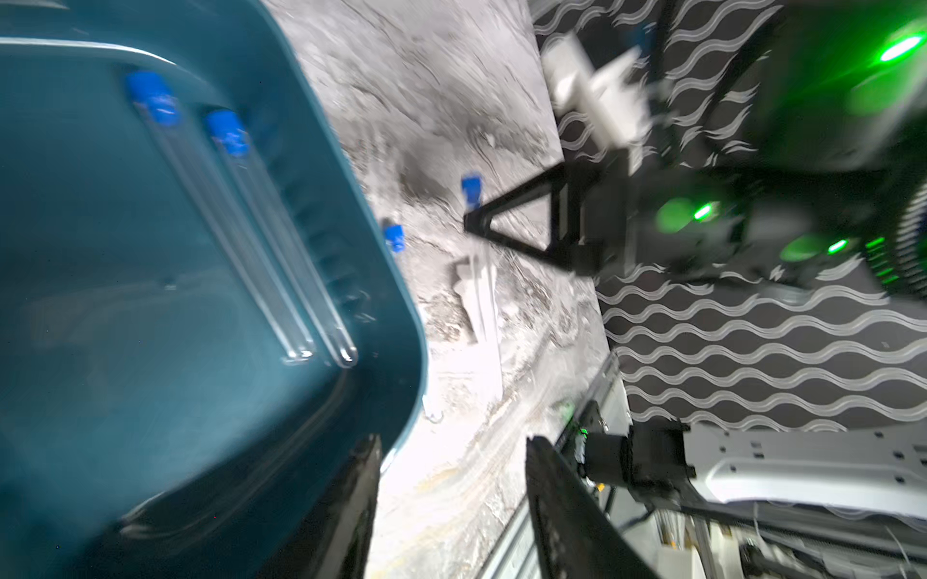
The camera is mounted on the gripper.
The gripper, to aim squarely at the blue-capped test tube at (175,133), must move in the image up.
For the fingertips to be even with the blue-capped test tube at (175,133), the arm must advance 12.2 centimetres.
